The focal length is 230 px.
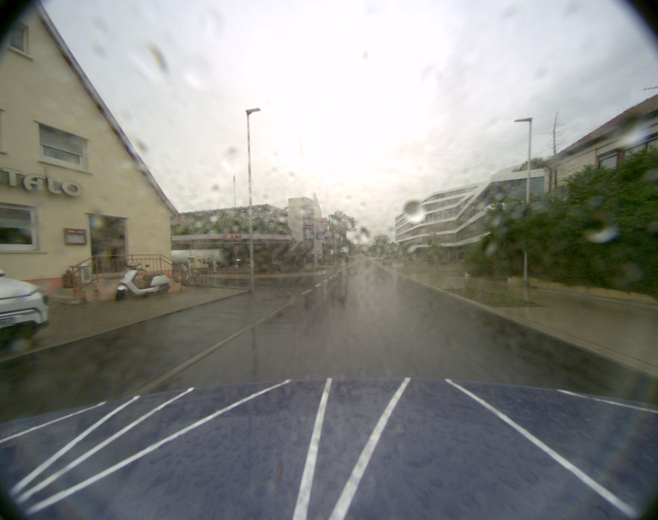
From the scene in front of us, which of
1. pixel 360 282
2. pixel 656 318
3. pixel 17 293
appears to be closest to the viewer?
pixel 17 293

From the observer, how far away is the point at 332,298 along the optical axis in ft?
32.5

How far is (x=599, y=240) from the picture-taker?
7085 millimetres

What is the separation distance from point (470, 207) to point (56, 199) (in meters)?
62.8

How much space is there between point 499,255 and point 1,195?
19282 millimetres

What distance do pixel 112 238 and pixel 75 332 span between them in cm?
633

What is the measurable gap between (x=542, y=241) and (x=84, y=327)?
15.1m

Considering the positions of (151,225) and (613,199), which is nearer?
(613,199)

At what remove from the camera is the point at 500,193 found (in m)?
34.1

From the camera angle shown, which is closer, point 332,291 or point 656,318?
point 656,318

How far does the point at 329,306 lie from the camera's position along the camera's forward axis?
8.45 meters

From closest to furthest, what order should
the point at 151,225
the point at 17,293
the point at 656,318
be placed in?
the point at 17,293, the point at 656,318, the point at 151,225

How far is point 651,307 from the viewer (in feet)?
21.4

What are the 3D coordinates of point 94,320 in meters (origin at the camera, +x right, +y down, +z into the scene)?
(-5.80, 1.42, 5.68)

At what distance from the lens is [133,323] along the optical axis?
5.55 meters

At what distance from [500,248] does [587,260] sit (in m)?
4.24

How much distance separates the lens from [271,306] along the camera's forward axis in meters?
8.22

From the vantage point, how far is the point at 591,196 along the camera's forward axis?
24.5 feet

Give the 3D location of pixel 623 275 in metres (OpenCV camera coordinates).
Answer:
(9.08, 0.41, 7.15)

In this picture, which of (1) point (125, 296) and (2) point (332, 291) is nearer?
(1) point (125, 296)

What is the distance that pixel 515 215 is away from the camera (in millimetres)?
11396

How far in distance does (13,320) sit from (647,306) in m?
14.2

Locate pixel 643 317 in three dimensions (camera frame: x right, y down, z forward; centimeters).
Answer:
(912, 158, 673)
